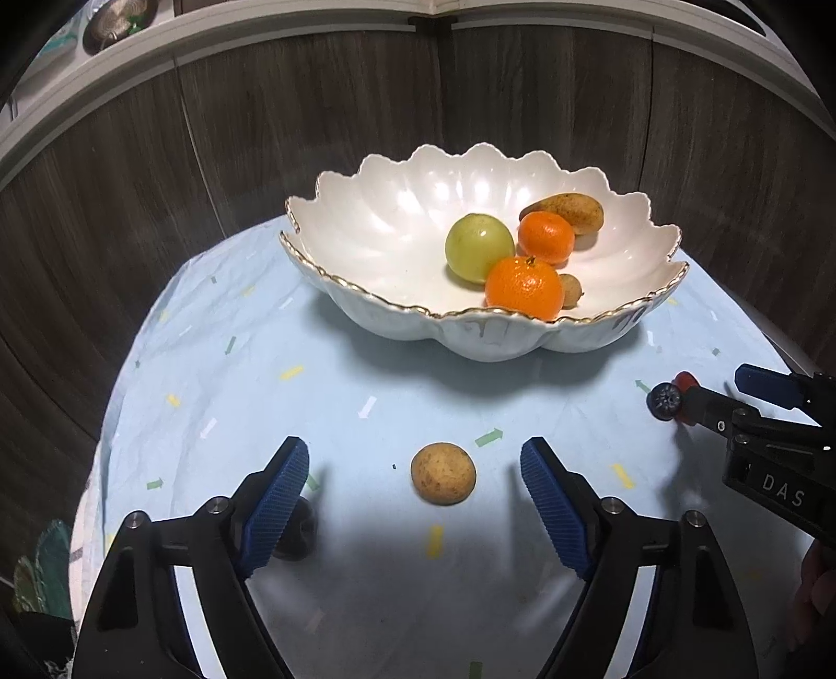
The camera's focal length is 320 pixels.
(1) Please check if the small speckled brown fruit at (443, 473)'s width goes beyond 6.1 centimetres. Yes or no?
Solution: no
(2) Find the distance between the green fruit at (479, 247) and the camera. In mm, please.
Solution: Estimated at 193 millimetres.
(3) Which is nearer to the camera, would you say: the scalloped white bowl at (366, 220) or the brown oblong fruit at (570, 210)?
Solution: The brown oblong fruit, by the look of it.
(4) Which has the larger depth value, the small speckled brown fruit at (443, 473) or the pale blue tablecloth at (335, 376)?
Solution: The more distant is the pale blue tablecloth.
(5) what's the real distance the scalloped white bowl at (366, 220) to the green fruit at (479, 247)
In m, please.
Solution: ~0.125 metres
